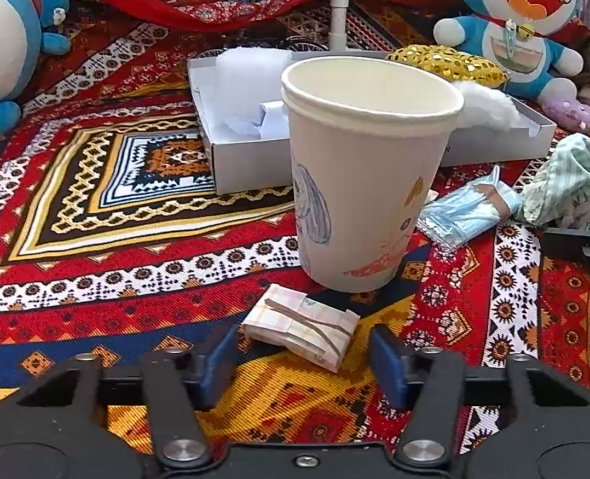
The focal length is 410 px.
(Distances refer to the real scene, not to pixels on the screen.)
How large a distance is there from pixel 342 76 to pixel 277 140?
0.065m

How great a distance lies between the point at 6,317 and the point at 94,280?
0.054m

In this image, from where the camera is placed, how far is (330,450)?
0.061 metres

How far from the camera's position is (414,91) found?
0.587 ft

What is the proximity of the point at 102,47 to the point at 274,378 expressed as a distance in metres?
0.470

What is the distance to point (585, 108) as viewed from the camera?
38.6 cm

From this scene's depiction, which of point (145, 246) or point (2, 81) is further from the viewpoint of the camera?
point (2, 81)

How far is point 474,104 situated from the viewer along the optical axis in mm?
267

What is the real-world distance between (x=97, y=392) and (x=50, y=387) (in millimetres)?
13

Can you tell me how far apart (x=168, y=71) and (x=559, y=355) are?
0.484 meters

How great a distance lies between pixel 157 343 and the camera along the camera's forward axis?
16.6cm

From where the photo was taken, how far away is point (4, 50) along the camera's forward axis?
0.975ft

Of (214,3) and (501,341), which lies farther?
(214,3)

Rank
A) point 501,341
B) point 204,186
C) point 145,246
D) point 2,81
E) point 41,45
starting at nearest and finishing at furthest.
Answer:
point 501,341
point 145,246
point 204,186
point 2,81
point 41,45

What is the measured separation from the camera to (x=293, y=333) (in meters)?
0.160

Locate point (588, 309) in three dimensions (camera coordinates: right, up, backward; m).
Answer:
(0.165, -0.041, -0.185)

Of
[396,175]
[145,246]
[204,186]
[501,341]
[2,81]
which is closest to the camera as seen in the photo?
[396,175]

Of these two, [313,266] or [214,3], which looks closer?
[313,266]

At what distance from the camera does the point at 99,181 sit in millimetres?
266

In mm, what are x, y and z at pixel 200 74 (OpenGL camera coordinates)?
(-101, 175, -402)

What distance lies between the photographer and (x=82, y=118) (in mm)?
358

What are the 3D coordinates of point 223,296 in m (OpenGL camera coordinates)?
(-0.034, -0.027, -0.189)

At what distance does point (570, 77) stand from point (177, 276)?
565 mm
